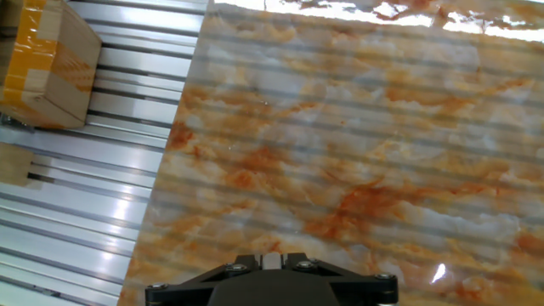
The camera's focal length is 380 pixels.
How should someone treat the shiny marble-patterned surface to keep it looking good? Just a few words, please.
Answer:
Avoid scratching it; wipe gently
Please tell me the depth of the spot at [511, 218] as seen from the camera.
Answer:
That's 50.5 cm.
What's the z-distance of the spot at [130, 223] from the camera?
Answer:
The camera is 57.8 cm from the spot at [130, 223].
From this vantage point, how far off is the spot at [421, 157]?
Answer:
Somewhere near 54.0 cm.
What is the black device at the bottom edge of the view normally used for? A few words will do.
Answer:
Gripping and picking up objects
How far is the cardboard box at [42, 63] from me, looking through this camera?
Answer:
Estimated at 52.7 cm.
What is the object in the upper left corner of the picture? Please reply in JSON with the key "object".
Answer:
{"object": "cardboard box"}
